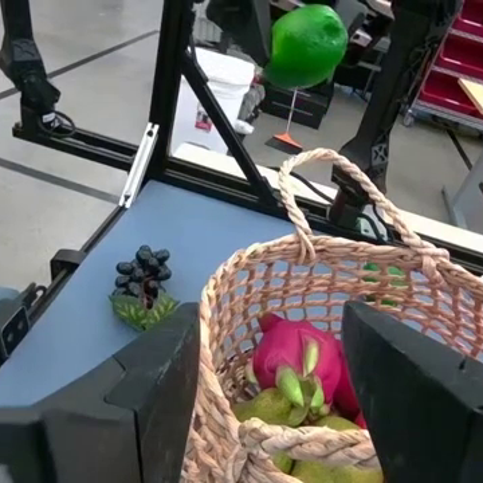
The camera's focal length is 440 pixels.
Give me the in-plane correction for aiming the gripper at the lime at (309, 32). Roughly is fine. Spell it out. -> Four centimetres right and eight centimetres up
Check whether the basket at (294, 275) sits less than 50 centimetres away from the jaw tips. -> Yes
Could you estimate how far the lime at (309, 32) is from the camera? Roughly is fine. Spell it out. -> Twenty-seven centimetres
